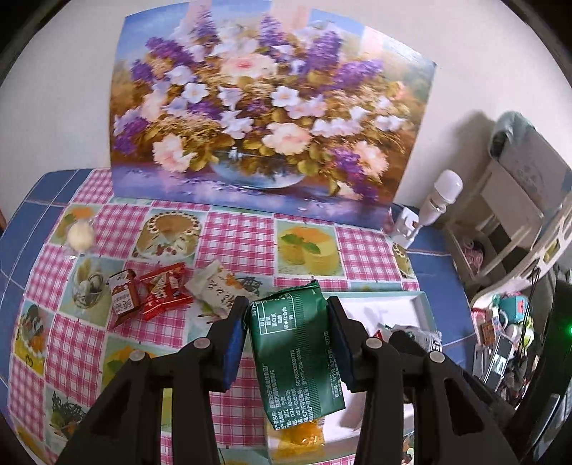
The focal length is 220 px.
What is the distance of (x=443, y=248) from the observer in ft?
1.604

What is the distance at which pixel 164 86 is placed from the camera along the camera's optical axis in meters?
0.257

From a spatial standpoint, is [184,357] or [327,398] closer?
[184,357]

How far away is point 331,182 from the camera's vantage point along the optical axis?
39.2 cm

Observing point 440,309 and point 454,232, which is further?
point 454,232

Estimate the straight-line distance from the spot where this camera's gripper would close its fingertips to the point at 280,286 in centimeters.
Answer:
20.3

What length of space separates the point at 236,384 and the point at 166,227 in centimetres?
28.3

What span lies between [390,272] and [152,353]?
0.426m

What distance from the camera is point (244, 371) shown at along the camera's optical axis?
244 mm

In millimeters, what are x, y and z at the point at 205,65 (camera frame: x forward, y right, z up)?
(248, -129, 289)

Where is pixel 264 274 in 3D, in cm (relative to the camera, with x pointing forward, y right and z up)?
(33.9, -3.2, -4.6)

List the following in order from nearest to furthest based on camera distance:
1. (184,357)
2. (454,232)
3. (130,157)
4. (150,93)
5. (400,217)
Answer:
(184,357), (150,93), (130,157), (400,217), (454,232)

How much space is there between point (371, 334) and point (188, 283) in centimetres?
28.7

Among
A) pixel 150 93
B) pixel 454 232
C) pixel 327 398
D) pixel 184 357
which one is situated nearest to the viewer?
pixel 184 357

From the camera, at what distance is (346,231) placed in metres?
0.438

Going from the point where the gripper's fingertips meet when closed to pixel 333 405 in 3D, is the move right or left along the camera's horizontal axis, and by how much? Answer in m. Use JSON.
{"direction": "right", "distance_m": 0.024}

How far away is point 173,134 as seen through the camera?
1.029 feet

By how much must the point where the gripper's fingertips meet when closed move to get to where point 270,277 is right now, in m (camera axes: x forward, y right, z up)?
(0.208, -0.022, -0.015)

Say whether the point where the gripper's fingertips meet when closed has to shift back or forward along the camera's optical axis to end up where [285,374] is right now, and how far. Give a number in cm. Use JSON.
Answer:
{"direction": "back", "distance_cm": 4.2}

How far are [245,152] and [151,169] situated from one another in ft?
0.616

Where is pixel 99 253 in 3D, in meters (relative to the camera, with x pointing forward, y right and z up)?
(0.285, -0.328, -0.014)

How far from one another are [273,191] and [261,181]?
0.097ft

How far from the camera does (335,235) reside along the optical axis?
0.423 meters

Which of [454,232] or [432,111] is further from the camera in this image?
[454,232]

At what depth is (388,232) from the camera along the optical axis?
46.9 cm

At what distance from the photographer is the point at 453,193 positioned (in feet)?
0.812

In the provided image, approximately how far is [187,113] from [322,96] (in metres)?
0.227
